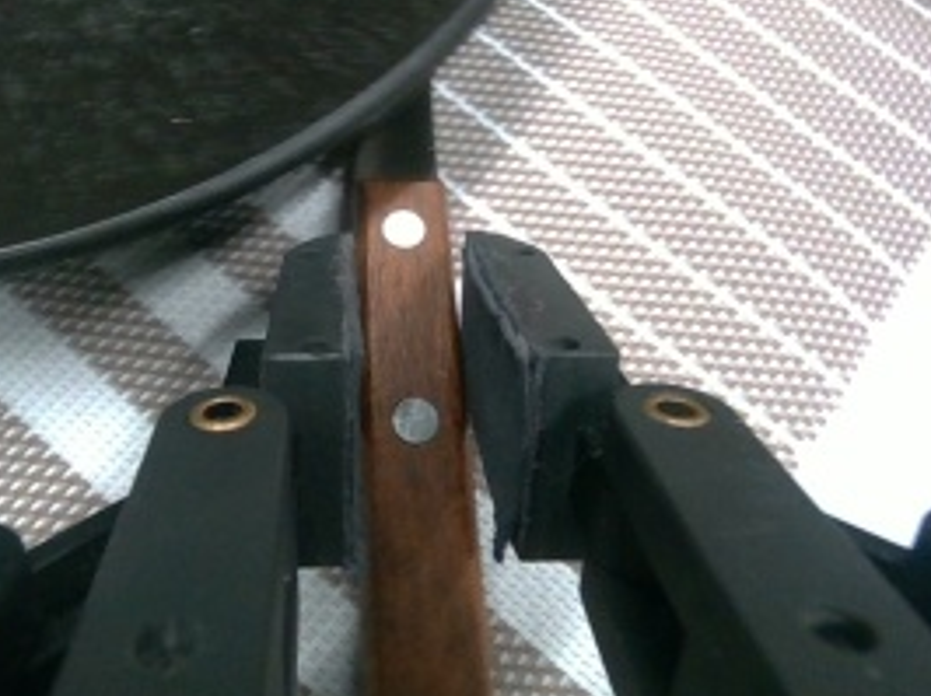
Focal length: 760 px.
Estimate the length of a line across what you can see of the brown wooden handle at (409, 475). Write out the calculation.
Actual size: about 1.2 cm
Opposite edges: (365, 477), (467, 474)
Apparent size = sqrt((467 - 365)^2 + (477 - 474)^2) = 102 px
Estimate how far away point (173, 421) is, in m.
0.074
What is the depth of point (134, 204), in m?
0.090
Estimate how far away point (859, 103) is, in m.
0.131
